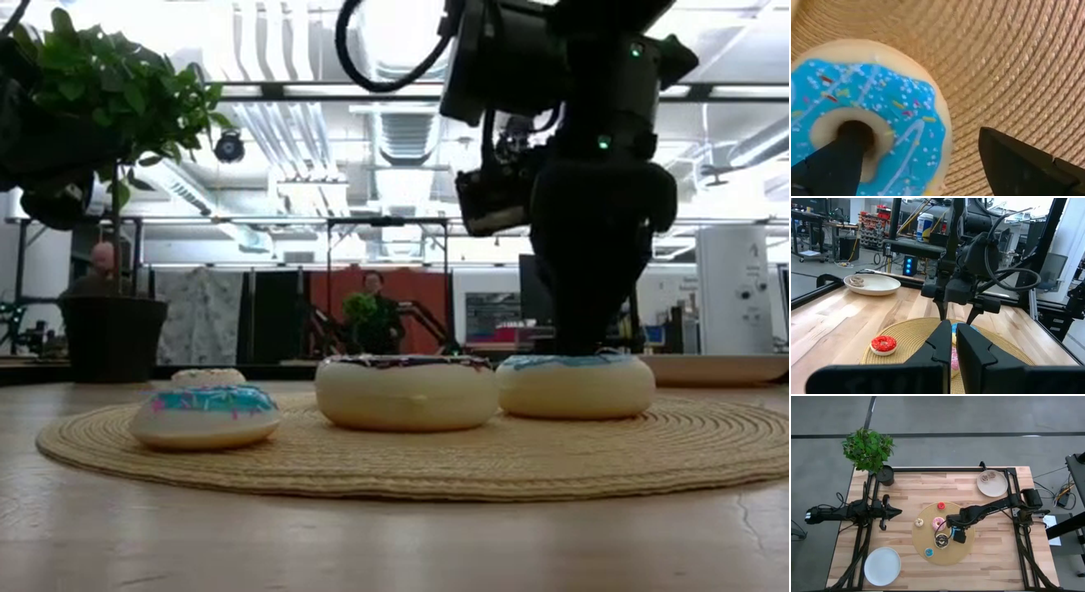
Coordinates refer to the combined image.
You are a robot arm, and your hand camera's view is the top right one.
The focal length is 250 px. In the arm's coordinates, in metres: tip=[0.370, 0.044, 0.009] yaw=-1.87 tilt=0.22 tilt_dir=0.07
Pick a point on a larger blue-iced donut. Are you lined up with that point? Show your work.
Larger blue-iced donut: at (889, 100)
Going straight down, the gripper lands at: (927, 140)
Error right in the picture ≈ -0.014 m
Error up in the picture ≈ 0.021 m
Picture right, in the arm's axes = (cos(yaw), sin(yaw)) = (cos(-1.87), sin(-1.87)) = (-0.295, -0.956)
Picture up, in the arm's axes = (-sin(yaw), cos(yaw)) = (0.956, -0.295)
Move = error right × picture right + error up × picture up = -0.014 × (-0.295, -0.956) + 0.021 × (0.956, -0.295) = (0.024, 0.007) m
Goal = tip + move = (0.370, 0.044) + (0.024, 0.007) = (0.394, 0.051) m
Length of the move = √(0.024² + 0.007²) = 0.025 m
Lined up (within 0.02 m)? 0.025 ≥ 0.02, so no
